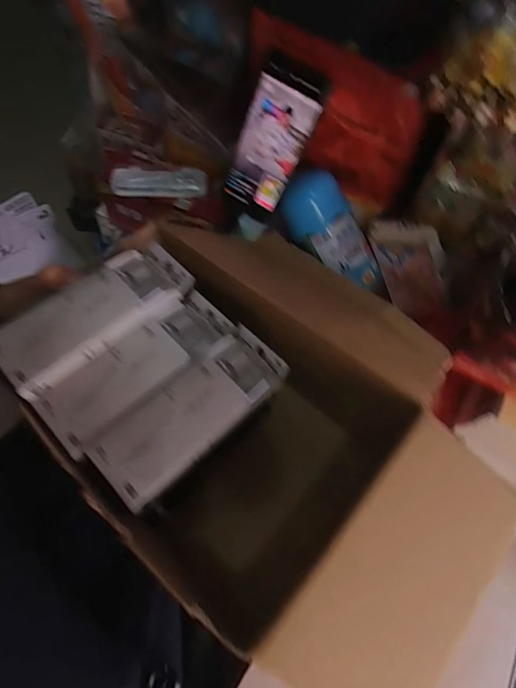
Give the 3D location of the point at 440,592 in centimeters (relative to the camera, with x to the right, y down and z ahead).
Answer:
(10.1, 13.6, 21.5)

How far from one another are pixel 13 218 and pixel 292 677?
2.691 feet

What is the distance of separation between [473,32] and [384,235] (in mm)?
237

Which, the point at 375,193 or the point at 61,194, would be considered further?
the point at 61,194

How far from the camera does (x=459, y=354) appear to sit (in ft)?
1.36

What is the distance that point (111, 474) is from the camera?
0.833 ft

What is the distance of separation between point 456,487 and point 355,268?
32.6 cm

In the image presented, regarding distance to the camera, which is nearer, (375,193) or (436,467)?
(436,467)

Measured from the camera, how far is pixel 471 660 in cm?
66.8

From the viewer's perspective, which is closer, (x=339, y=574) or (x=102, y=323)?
(x=339, y=574)

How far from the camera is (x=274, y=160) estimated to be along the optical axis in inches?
17.68

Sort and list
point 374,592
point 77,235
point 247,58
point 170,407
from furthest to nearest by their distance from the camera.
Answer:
point 77,235 → point 247,58 → point 170,407 → point 374,592

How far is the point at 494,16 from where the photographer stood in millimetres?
265

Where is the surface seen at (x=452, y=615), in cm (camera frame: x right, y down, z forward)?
(10.4, 14.6, 21.0)

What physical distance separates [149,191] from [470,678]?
0.94 meters

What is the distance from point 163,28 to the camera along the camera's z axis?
49.1 centimetres

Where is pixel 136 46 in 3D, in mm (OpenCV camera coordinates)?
(-160, -394, 517)

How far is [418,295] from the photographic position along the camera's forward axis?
0.53m

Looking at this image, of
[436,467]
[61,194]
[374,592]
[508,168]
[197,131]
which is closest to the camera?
[374,592]

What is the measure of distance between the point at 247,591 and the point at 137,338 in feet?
0.69

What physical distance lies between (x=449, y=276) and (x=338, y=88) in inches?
9.95

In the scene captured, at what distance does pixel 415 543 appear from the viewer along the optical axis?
225 millimetres

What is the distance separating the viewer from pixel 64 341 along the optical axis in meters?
0.28
